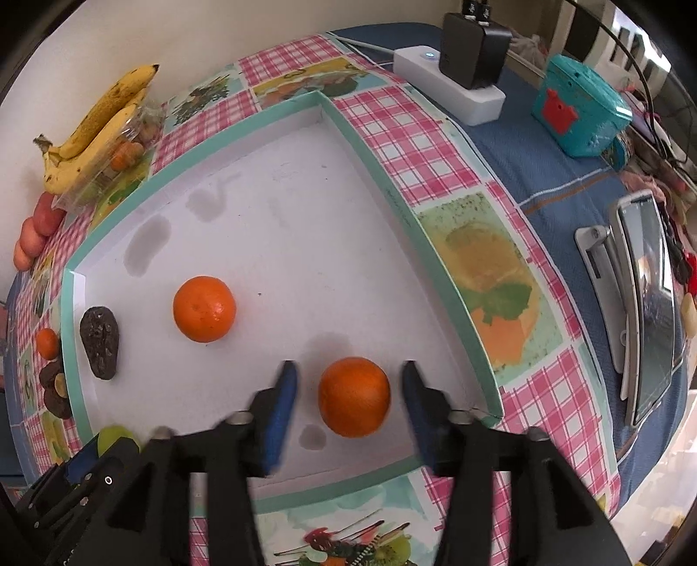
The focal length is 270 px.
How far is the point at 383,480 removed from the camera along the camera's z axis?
9.8 cm

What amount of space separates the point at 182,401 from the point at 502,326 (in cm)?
20.4

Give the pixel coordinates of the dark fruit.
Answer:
(99,342)

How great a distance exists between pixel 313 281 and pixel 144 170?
249 mm

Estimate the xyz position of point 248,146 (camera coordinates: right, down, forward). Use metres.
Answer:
(-0.077, -0.119, 0.173)

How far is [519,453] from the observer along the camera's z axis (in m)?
0.061

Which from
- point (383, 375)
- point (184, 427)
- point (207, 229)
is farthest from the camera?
point (207, 229)

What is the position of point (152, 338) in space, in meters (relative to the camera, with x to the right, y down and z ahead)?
(-0.140, 0.028, 0.153)

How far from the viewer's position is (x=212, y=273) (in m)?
0.158

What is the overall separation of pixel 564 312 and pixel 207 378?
232mm

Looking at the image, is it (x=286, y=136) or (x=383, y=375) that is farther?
(x=286, y=136)

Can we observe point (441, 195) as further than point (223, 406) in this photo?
Yes

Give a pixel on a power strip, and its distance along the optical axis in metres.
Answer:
[449, 89], 0.164 metres

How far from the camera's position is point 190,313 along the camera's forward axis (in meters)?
0.121

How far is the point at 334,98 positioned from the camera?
18.5 cm

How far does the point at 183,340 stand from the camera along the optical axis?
150 millimetres

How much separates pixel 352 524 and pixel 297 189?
0.705ft

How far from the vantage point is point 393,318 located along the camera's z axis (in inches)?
5.53

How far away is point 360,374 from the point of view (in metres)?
0.111
